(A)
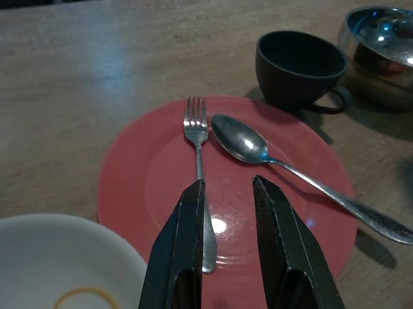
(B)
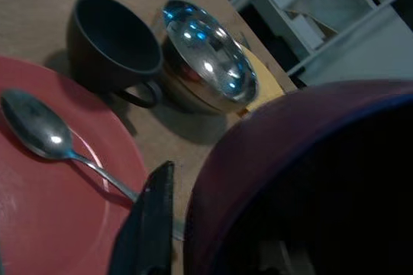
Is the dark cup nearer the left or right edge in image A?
right
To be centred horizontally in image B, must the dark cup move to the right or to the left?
right
